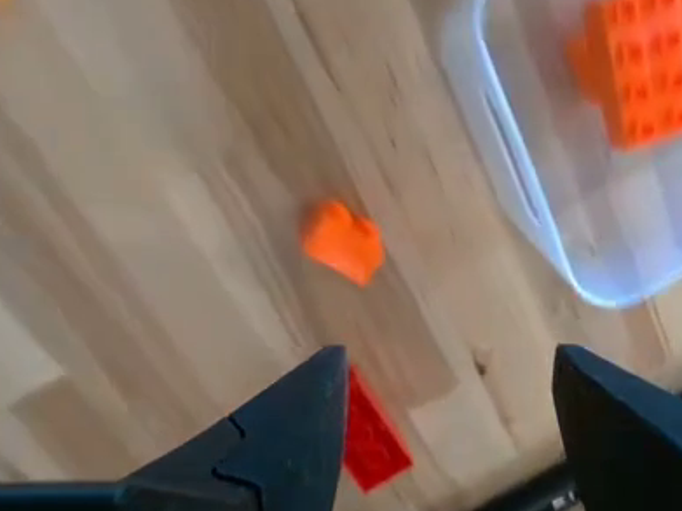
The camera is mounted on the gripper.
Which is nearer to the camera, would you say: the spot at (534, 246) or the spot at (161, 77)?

the spot at (161, 77)

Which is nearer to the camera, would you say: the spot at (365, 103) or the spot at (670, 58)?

the spot at (670, 58)

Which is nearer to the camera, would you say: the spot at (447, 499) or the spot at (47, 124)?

the spot at (47, 124)

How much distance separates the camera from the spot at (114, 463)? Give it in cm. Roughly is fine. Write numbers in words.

thirty centimetres

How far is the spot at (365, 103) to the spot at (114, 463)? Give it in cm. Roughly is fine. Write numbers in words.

twenty-two centimetres

